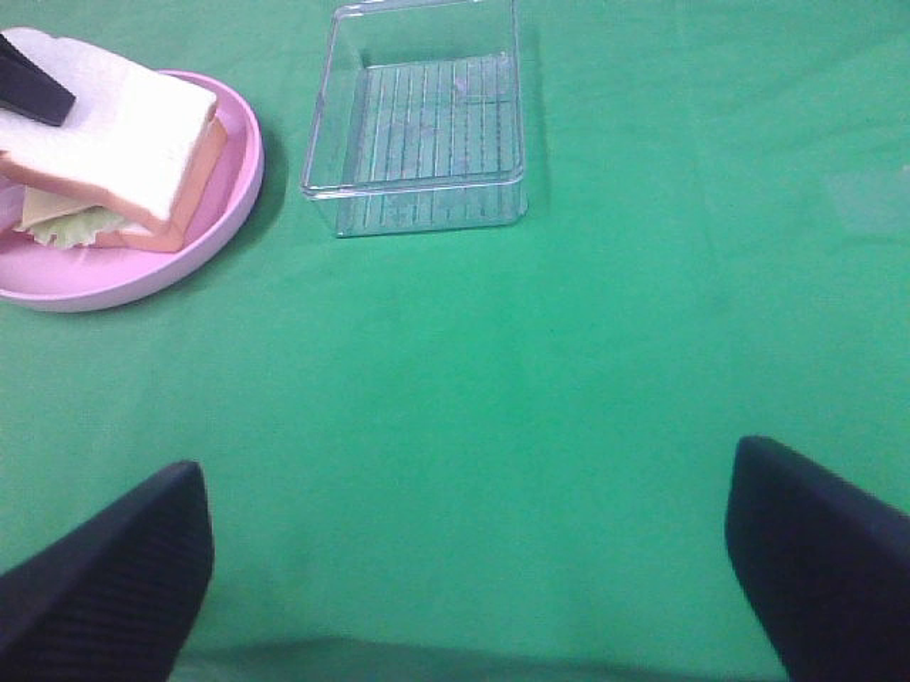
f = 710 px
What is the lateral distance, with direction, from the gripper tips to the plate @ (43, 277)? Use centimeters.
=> 24.9 cm to the left
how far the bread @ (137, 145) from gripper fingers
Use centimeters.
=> 39.8 cm
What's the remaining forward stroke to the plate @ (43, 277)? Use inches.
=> 13.0 in
